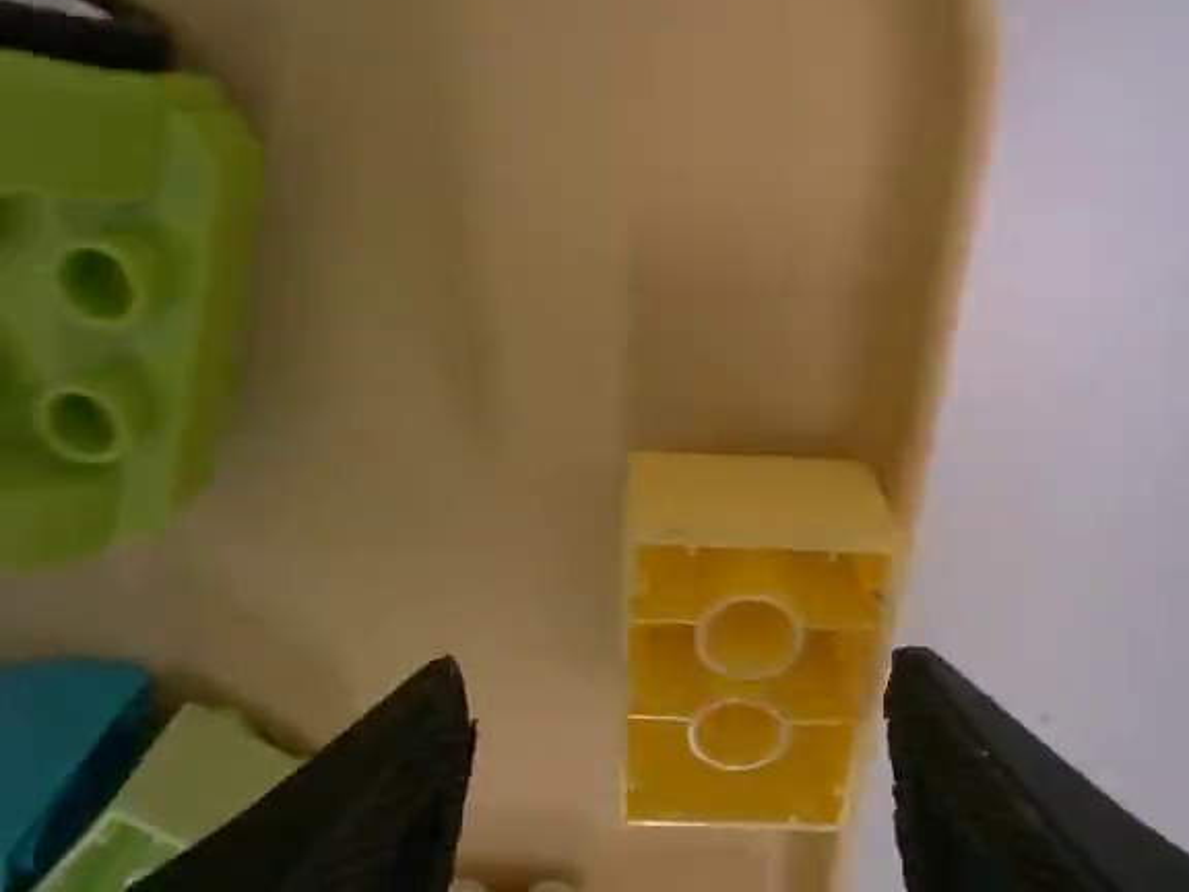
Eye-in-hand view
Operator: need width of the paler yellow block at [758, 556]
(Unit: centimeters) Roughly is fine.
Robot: Approx. 3 centimeters.
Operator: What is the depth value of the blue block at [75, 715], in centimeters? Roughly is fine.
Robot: Approx. 12 centimeters.
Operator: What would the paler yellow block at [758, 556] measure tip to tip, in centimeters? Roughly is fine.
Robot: Approx. 5 centimeters.
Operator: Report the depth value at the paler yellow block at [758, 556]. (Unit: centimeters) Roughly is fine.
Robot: Approx. 10 centimeters.
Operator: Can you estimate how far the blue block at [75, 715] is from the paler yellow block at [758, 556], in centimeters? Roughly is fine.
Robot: Approx. 11 centimeters.
